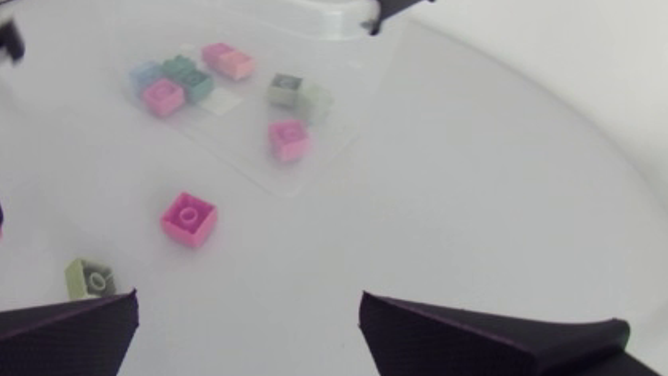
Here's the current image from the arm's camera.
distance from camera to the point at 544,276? Depth: 30.8 cm.
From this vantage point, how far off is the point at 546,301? 28.9 cm, roughly.
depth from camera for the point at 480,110 Close to 46.7 cm.
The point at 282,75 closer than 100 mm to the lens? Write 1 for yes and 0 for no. 0
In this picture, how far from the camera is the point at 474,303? Its depth is about 27.3 cm.
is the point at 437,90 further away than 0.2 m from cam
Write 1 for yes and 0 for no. 1
